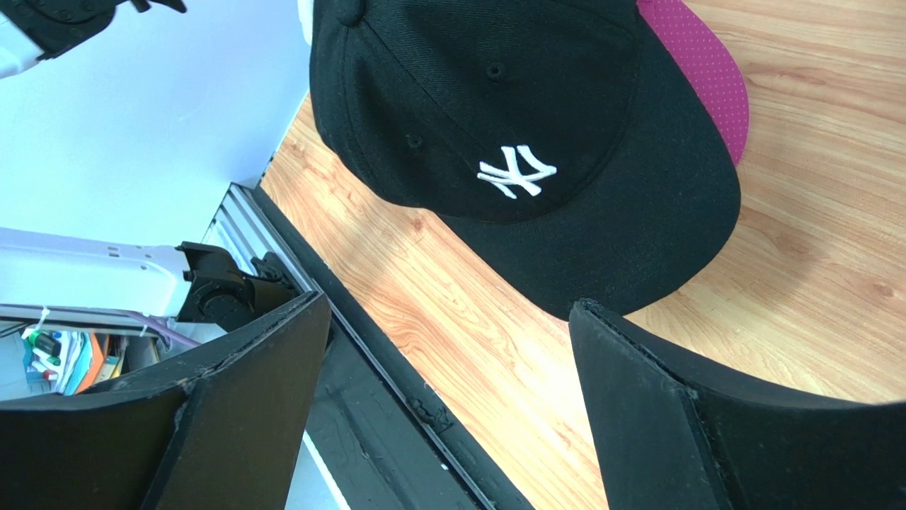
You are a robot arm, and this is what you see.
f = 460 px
Which direction, left or right, is a sideways-moving arm going if it passes over the magenta fabric cap at 703,57 before the white NY logo?
left
If the camera photo were rotated 360 degrees, which side of the white NY logo would the magenta fabric cap at 703,57 appear on: right or left?
right
If a gradient fades the image to black at its top edge, which of the magenta fabric cap at 703,57 or the white NY logo would be dimmed more?
the magenta fabric cap
